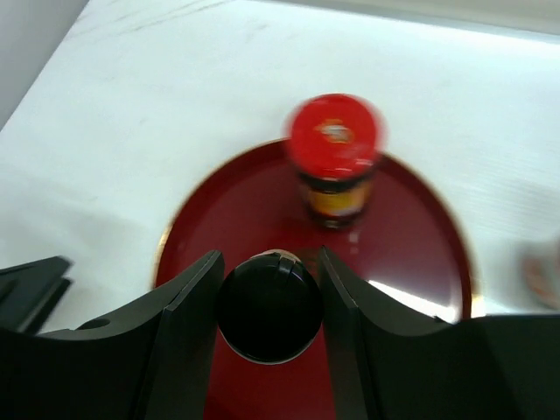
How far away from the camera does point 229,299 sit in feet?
0.41

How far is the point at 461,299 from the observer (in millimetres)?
305

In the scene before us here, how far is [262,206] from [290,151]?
14.3 centimetres

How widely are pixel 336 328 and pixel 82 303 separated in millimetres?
365

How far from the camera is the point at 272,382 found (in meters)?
0.31

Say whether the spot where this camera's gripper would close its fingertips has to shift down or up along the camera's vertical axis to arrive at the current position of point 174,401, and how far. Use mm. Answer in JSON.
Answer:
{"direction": "down", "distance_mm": 26}

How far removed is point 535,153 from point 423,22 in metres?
0.21

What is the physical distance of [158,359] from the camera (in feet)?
0.24

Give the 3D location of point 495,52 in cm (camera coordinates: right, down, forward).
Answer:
(24.8, -18.6, 39.3)

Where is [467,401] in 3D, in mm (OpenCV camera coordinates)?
(19, 20, 36)

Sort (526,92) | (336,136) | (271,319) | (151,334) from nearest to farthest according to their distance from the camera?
1. (151,334)
2. (271,319)
3. (336,136)
4. (526,92)

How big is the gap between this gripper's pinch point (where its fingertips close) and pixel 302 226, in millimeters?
211

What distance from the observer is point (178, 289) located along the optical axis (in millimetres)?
98

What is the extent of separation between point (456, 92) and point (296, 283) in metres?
0.36

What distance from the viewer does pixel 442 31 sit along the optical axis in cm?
41.5

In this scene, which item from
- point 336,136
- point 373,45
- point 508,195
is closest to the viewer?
point 336,136

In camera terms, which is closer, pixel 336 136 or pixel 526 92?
pixel 336 136

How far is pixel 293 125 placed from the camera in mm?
241

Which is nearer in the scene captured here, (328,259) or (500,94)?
(328,259)

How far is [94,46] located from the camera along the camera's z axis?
0.50 meters

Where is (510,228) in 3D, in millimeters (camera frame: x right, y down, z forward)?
(220, 15, 328)

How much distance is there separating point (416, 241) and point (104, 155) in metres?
0.38

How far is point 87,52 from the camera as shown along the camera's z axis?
0.50m

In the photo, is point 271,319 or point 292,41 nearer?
point 271,319

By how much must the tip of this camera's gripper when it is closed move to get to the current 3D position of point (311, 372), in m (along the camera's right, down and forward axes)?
(0.033, 0.126, 0.162)

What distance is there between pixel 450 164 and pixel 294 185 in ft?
0.54

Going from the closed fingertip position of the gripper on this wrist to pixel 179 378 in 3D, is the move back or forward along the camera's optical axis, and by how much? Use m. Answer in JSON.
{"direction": "back", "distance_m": 0.063}
